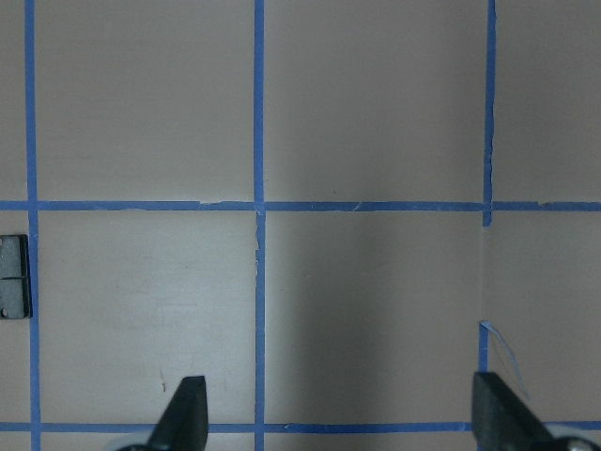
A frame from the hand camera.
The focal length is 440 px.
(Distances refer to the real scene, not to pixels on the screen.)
A straight line from pixel (441, 198) to pixel (531, 126) would be 12.2 cm long.
The distance from the camera to pixel (439, 355) is 47.1 cm.
Relative to the camera, pixel (441, 198) sits at a depth of 46.4 cm.
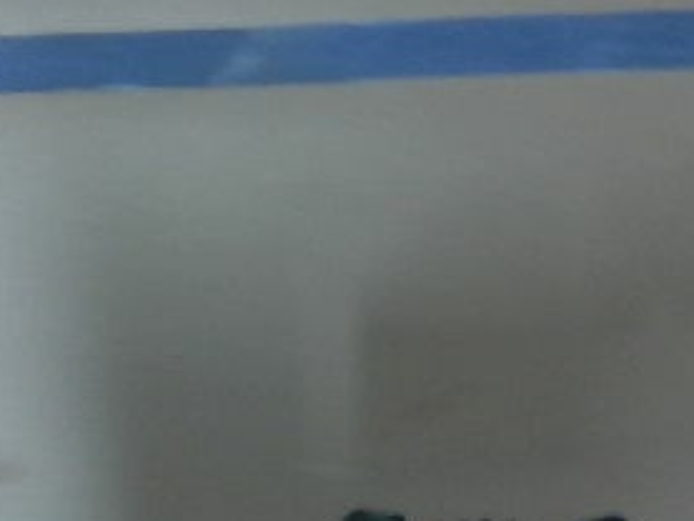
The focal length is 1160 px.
A straight line from pixel (605, 103) to pixel (136, 469) would be 10.7 cm long.
The distance from the camera to pixel (574, 354) is 20.4 cm.
Relative to the camera, pixel (605, 103) sits at a depth of 19.4 cm.
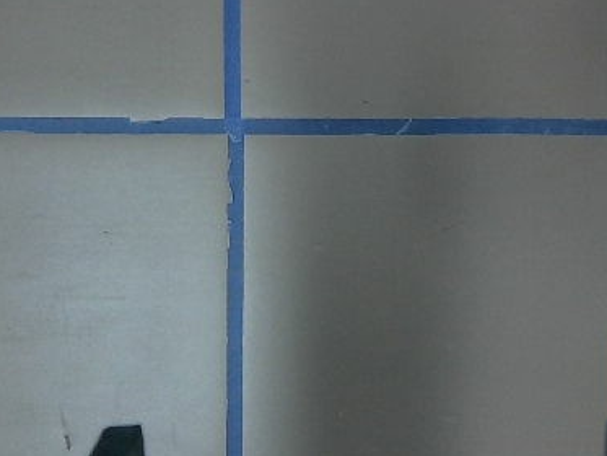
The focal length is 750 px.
A straight line from pixel (43, 109) to pixel (155, 30) would be 8.4 cm long.
The distance from the camera to pixel (103, 346) is 47.3 cm.
Relative to the camera, pixel (443, 339) sits at a depth of 47.2 cm.
